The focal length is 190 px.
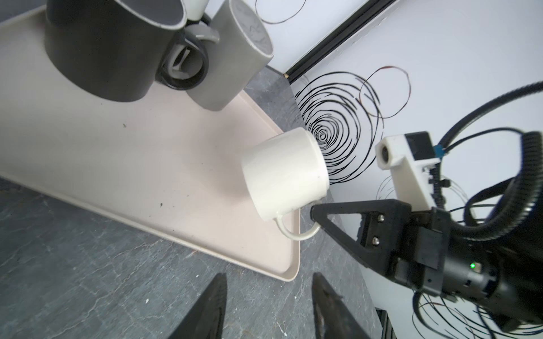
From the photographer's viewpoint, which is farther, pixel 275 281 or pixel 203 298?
pixel 275 281

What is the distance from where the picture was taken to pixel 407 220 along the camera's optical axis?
178 mm

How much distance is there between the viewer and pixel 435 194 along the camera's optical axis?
0.625 ft

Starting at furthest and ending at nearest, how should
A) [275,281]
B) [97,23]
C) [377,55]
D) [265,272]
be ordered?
1. [377,55]
2. [275,281]
3. [265,272]
4. [97,23]

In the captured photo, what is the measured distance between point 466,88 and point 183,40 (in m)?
0.56

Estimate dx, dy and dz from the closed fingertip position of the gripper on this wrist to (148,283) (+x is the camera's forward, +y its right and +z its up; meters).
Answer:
(0.073, -0.106, -0.040)

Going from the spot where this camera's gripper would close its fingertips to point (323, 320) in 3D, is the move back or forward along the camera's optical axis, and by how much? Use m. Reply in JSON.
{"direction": "back", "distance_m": 0.021}

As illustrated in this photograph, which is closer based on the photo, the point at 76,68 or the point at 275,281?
the point at 76,68

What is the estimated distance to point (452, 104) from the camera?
1.400ft

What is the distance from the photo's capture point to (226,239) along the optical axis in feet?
0.78

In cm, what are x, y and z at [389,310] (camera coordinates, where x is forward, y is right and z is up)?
(54.1, 34.3, -36.8)

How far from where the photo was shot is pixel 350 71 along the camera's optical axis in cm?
54.1

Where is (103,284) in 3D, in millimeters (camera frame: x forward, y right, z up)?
(145, -128, -80)

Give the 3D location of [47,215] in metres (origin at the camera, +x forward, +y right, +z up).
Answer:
(0.136, -0.159, -0.029)

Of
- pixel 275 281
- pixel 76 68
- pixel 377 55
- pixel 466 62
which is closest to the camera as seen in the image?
pixel 76 68

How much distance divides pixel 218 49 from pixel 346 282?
0.49 meters

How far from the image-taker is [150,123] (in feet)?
0.70

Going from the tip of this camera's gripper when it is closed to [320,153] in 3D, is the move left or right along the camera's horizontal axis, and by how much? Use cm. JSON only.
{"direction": "right", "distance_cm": 4.9}

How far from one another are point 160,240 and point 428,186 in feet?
0.89

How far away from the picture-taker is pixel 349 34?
51.5 centimetres

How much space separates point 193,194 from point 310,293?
256 millimetres

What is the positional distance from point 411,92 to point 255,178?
0.50 meters

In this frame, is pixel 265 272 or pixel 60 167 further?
pixel 265 272

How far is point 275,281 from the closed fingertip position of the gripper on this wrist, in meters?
0.21

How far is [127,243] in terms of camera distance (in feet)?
0.54

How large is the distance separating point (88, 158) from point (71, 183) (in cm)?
2.3

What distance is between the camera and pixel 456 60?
0.42 metres
